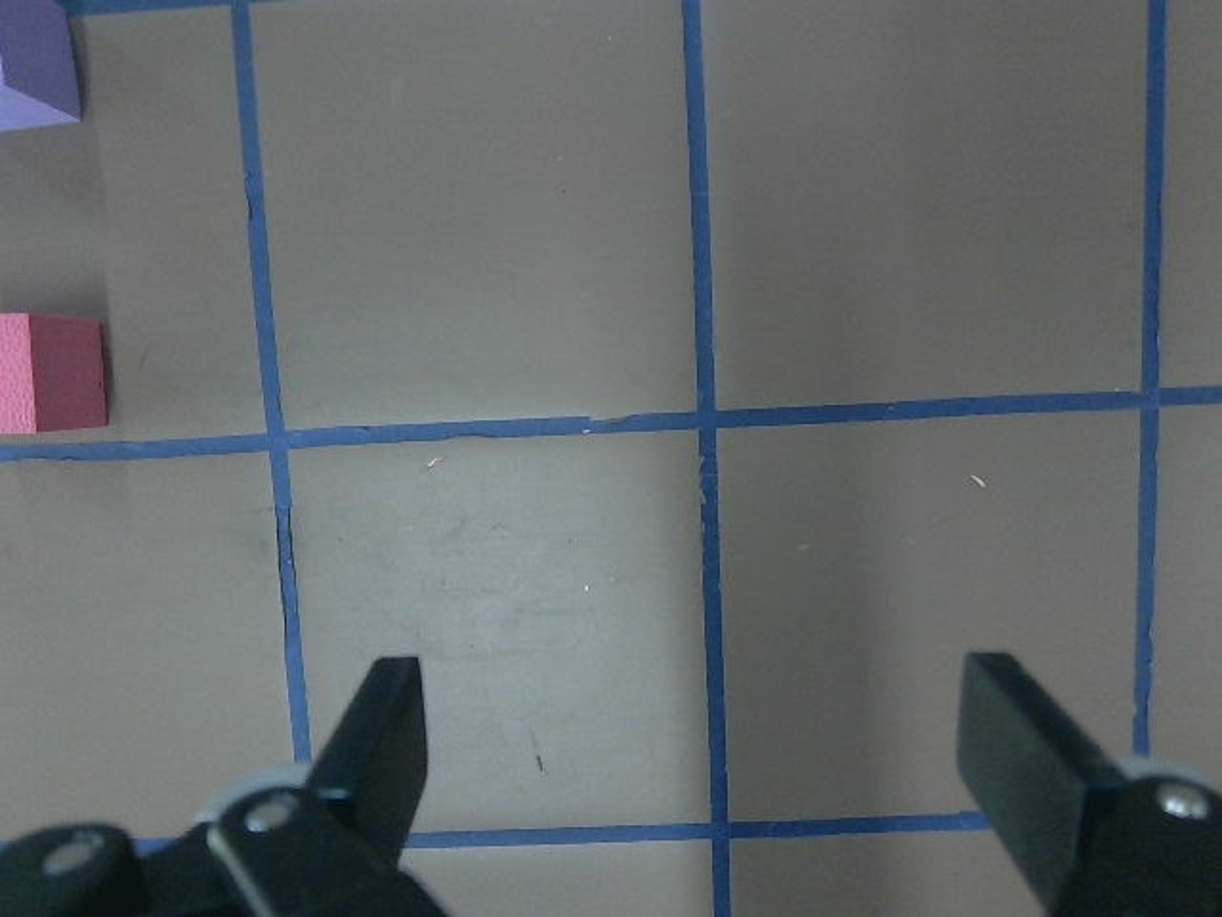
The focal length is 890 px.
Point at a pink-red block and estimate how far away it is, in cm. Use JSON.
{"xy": [50, 373], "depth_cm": 45.8}
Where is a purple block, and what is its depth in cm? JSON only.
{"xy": [33, 69], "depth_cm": 44.6}
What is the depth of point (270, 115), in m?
0.481
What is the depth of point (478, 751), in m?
0.518
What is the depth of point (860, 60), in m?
0.470
